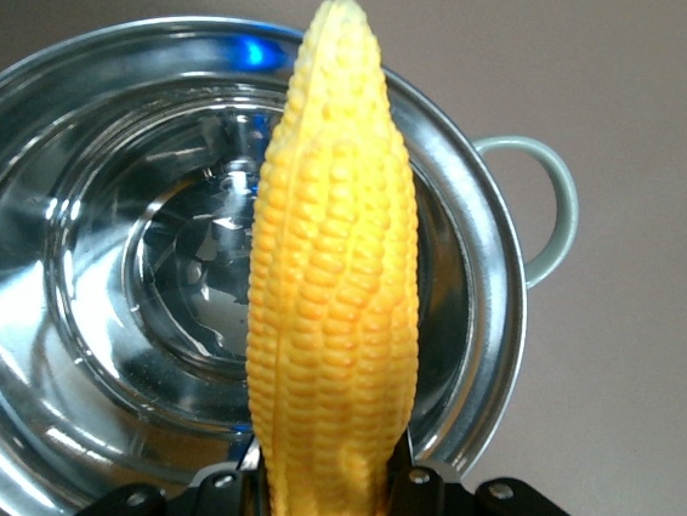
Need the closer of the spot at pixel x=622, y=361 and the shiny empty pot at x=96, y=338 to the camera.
the shiny empty pot at x=96, y=338
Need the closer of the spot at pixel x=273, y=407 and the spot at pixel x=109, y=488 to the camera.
the spot at pixel x=273, y=407
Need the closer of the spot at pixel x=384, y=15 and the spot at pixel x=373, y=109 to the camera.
the spot at pixel x=373, y=109
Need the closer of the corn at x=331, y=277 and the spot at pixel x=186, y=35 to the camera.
the corn at x=331, y=277
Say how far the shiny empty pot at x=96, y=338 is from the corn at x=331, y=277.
169 millimetres
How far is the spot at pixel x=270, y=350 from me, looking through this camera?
113 millimetres
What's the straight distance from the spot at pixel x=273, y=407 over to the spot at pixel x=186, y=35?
122 millimetres
